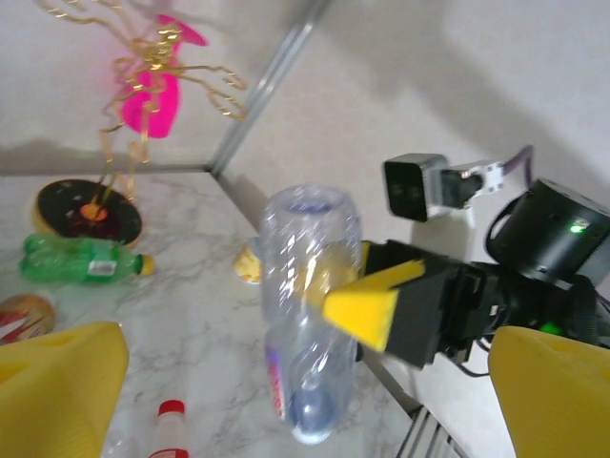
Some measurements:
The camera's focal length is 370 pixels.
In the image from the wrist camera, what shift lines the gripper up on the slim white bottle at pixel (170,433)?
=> left 153 millimeters and down 329 millimeters
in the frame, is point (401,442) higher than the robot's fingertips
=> no
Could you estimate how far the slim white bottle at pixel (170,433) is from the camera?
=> approximately 411 millimeters
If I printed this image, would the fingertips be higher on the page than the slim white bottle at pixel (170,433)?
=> yes
